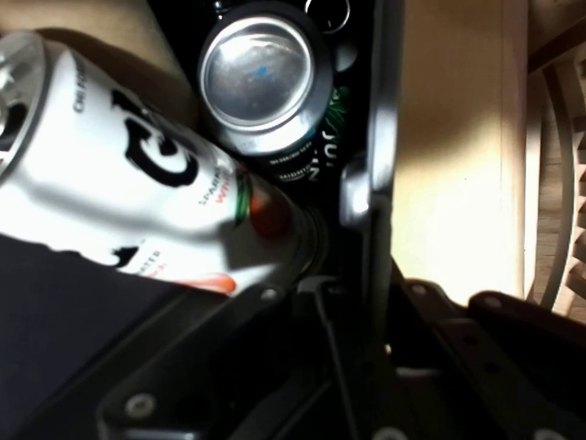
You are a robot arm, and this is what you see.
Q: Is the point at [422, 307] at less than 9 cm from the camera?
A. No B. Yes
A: A. No
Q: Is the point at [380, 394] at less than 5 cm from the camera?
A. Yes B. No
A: B. No
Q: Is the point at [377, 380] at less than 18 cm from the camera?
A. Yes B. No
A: A. Yes
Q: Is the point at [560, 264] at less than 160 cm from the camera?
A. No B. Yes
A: B. Yes
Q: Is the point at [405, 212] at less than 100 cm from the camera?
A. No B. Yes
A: B. Yes
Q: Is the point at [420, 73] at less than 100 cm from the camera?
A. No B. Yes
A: B. Yes
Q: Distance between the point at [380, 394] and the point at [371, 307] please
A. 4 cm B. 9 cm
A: A. 4 cm
